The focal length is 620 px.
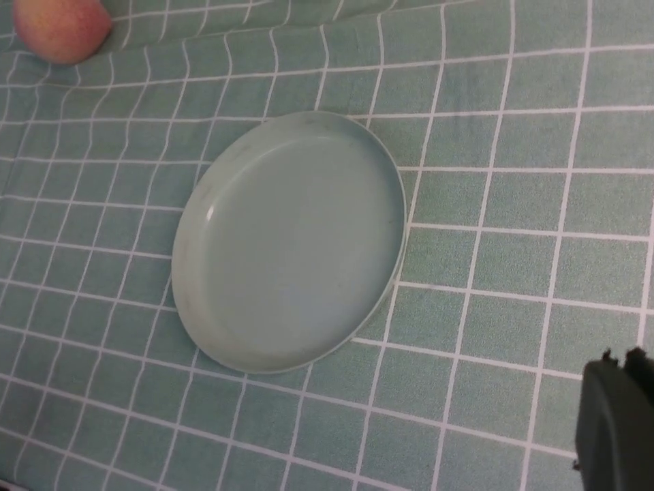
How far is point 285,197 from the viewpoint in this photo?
468 mm

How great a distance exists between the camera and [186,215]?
495 mm

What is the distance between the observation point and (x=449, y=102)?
1.382 feet

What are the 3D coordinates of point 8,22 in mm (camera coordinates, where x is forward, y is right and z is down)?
(766, -372, -261)

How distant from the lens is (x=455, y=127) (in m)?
0.413

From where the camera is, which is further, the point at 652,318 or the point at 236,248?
the point at 236,248

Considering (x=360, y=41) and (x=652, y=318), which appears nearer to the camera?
(x=652, y=318)

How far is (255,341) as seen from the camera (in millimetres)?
440

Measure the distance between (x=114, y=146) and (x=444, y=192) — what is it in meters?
0.334

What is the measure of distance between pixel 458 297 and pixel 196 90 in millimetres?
315

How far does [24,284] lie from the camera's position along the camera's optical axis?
0.591m

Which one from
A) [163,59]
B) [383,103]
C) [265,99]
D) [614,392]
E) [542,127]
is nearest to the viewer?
[614,392]

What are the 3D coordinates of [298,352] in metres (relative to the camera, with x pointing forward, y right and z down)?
(0.417, -0.019, 0.072)

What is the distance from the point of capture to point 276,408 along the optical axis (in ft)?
1.348

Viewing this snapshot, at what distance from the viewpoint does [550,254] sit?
353mm

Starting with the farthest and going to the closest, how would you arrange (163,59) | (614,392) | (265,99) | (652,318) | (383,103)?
1. (163,59)
2. (265,99)
3. (383,103)
4. (652,318)
5. (614,392)

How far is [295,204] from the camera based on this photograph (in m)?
0.461

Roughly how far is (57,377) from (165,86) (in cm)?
26.8

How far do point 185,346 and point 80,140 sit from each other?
267mm

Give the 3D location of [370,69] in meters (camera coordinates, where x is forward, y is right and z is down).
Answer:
(0.465, 0.033, -0.132)

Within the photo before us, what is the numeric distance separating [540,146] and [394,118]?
110mm

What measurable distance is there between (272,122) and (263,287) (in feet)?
0.423
